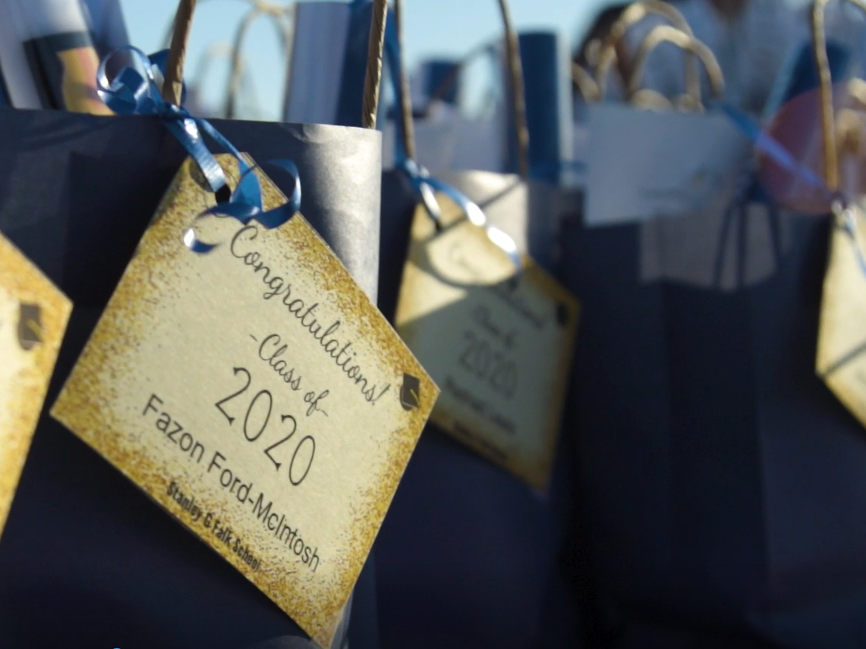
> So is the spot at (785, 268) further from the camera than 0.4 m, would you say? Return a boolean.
True
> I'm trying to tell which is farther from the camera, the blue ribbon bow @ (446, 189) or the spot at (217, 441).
blue ribbon bow @ (446, 189)
